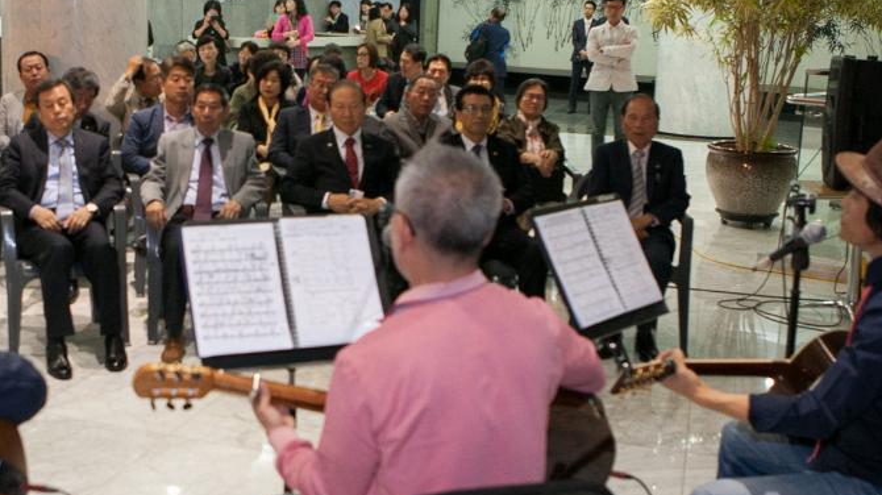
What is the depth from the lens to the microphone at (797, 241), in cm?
372.5
